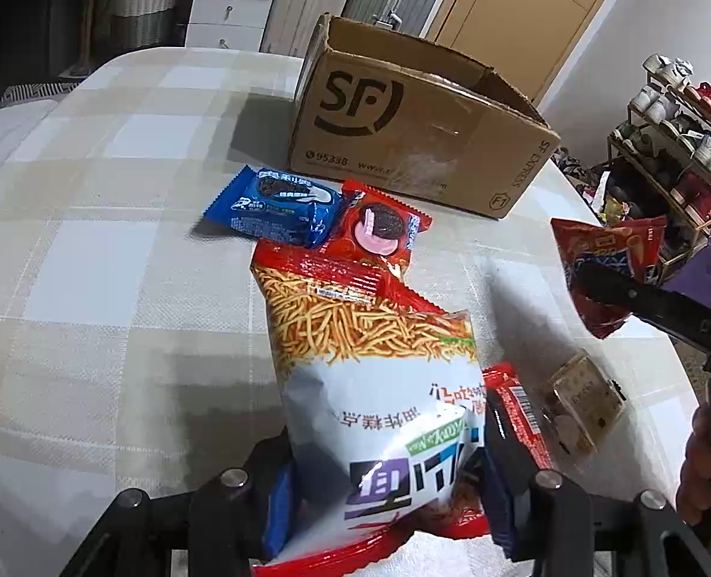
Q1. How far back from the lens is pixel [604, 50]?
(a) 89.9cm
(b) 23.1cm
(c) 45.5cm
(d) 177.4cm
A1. d

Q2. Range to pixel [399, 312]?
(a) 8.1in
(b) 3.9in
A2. b

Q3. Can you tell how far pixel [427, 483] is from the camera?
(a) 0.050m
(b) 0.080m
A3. b

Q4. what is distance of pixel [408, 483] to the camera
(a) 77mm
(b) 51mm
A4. a

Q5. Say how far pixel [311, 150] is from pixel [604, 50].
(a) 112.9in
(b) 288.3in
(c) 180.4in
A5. a

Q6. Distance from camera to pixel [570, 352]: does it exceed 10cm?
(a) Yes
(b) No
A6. a

